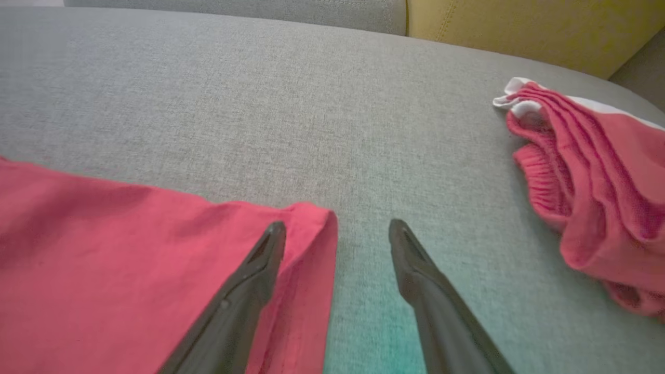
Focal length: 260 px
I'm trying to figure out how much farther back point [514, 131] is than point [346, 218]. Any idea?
2.2 centimetres.
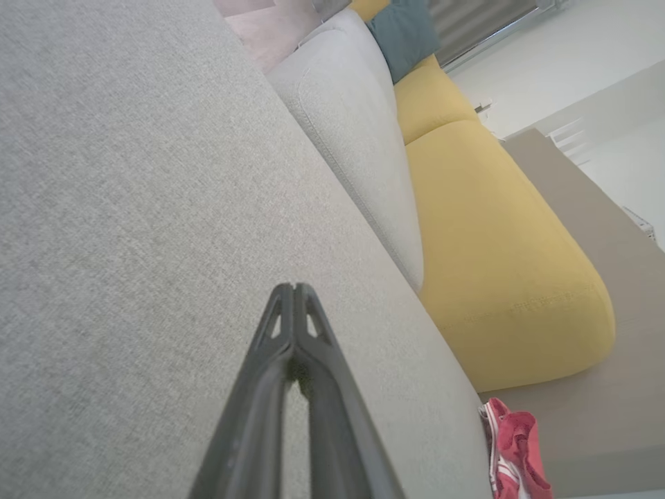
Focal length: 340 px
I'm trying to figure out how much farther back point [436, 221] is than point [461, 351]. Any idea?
26.2 centimetres.
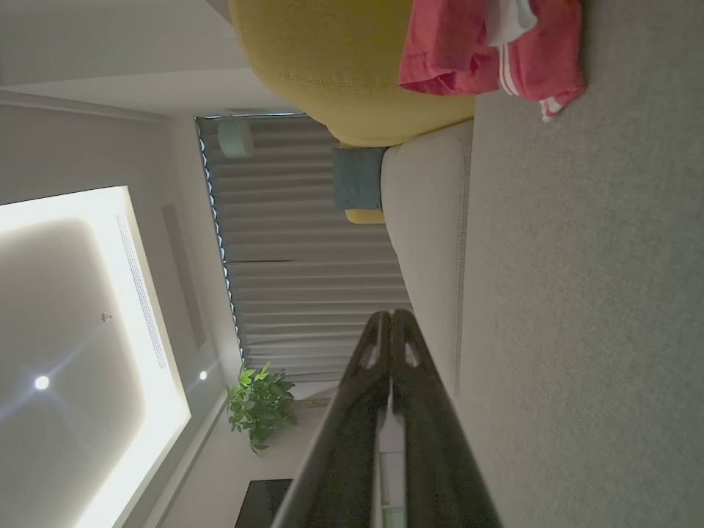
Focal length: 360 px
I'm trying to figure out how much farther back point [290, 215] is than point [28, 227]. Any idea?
158.4 centimetres.
